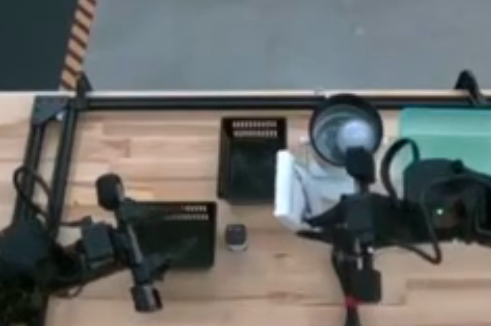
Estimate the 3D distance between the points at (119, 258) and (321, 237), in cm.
25.7
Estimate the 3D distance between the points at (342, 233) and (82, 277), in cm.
34.1
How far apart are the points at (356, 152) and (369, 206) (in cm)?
9.6
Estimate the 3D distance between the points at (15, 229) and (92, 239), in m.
0.095
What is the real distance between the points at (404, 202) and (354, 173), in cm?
6.9
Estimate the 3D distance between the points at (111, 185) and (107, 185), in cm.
0.6
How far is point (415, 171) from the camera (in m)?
0.703
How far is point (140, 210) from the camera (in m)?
0.858
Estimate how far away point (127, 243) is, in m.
0.854
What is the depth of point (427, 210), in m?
0.702
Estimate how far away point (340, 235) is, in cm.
78.3
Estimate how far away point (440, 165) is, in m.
0.698
